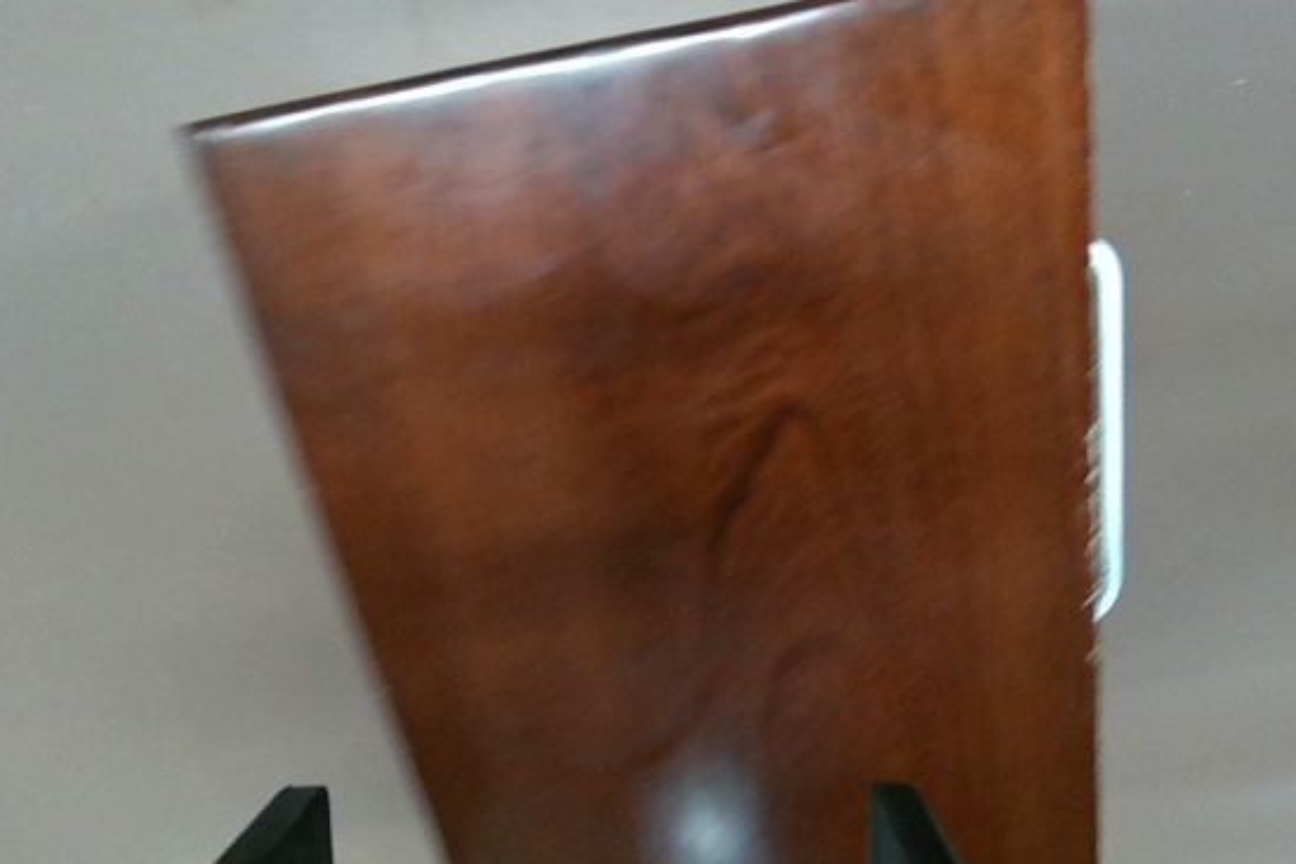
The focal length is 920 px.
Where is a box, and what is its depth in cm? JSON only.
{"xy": [698, 479], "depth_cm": 29.6}
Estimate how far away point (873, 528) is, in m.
0.30
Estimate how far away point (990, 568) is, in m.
0.31
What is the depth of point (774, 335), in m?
0.28
